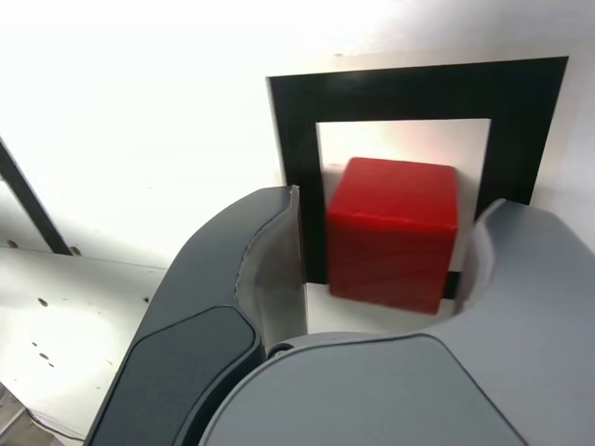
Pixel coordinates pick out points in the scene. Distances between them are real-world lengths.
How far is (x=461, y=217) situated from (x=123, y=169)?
0.545 feet

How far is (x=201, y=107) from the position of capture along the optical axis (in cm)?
15.5

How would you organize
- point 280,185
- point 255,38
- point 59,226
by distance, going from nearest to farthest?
point 255,38 → point 280,185 → point 59,226

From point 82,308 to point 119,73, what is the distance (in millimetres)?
216

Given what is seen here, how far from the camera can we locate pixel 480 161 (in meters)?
0.13

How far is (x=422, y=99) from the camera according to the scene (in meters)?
0.13

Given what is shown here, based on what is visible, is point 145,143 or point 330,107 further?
point 145,143

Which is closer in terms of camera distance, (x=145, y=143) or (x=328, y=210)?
(x=328, y=210)

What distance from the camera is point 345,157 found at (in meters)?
0.15

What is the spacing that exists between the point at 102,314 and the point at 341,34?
0.28 m

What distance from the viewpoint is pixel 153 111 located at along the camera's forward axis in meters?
0.16

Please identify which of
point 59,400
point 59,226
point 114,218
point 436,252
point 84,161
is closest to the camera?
point 436,252

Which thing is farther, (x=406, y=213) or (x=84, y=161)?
(x=84, y=161)

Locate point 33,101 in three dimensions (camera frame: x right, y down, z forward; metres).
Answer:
(-0.133, -0.062, 0.183)

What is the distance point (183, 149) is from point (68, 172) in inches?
3.34

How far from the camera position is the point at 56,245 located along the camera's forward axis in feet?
0.83

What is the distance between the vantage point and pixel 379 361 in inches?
2.26

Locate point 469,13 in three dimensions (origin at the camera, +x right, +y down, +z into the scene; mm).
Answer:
(53, -63, 108)

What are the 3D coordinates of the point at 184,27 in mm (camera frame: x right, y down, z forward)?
(-42, -75, 137)

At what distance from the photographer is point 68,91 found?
0.564ft

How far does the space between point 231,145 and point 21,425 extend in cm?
421.8

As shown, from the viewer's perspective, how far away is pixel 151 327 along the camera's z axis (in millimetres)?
73

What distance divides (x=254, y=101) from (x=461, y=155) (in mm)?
82
